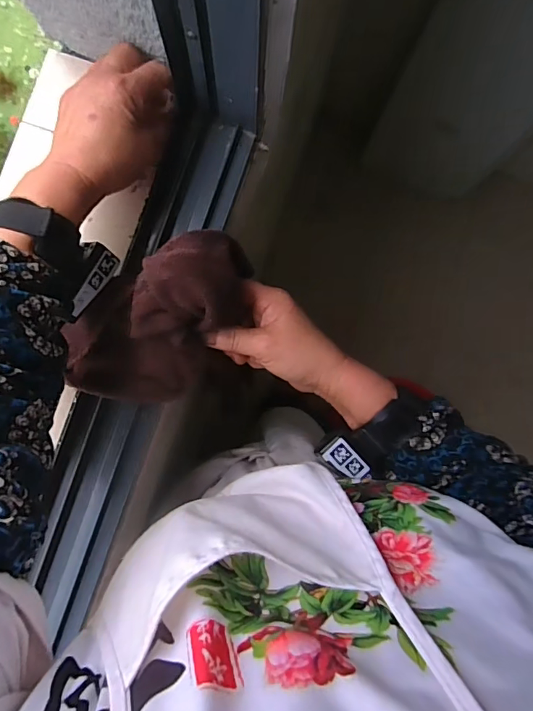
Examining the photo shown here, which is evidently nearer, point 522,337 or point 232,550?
point 232,550

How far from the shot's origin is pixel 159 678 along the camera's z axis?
7.80 inches

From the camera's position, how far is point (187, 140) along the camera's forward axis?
41.1 centimetres

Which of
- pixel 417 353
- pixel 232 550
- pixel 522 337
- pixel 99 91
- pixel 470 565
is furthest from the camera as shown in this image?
pixel 417 353

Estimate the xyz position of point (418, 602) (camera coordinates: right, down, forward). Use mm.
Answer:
(78, 126, 235)

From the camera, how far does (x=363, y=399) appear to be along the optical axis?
39.6cm

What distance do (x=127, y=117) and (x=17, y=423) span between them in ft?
0.796

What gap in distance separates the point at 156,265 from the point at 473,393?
4.865 ft

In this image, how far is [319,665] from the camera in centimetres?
19.3

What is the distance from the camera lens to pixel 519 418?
5.043 feet

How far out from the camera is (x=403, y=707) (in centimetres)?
18.0

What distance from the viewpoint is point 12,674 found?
0.690ft

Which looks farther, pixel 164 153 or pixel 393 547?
pixel 164 153

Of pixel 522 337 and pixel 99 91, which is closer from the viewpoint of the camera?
pixel 99 91

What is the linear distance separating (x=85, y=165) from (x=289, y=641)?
338mm

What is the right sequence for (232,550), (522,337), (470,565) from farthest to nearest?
1. (522,337)
2. (470,565)
3. (232,550)

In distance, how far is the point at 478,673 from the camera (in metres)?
0.194

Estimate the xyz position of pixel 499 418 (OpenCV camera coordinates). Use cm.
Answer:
(80.1, 21.8, 158.4)

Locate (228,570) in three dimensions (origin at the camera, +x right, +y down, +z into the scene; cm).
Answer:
(-2.1, 11.7, 25.0)

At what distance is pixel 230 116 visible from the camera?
411mm

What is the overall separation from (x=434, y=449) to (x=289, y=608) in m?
0.202

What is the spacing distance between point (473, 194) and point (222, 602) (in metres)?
1.450

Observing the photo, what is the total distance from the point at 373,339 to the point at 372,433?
1.336 meters
